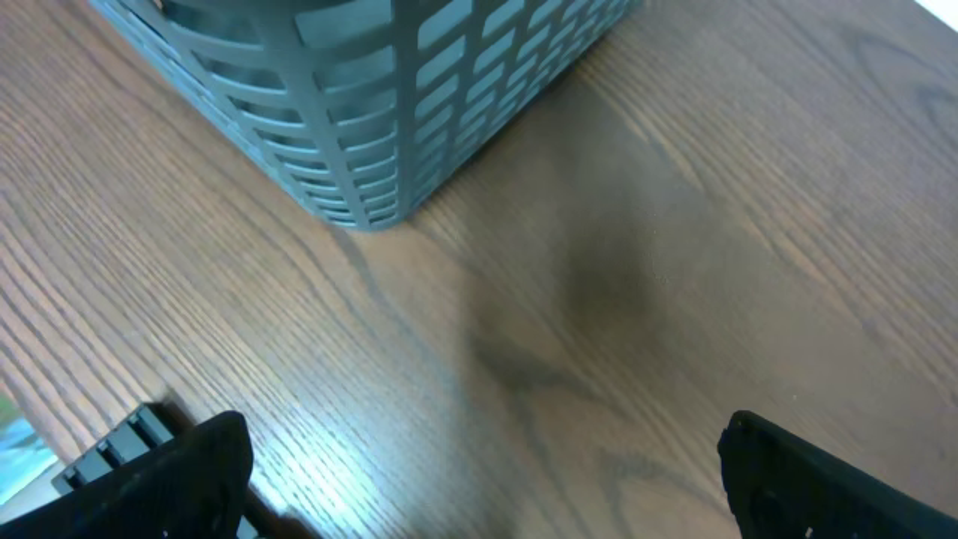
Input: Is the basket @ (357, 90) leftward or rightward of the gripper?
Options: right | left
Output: left
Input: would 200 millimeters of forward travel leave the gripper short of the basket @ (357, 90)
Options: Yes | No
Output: No
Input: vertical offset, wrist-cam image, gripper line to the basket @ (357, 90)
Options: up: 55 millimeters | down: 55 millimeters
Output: up: 55 millimeters
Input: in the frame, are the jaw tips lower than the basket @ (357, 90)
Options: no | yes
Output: yes
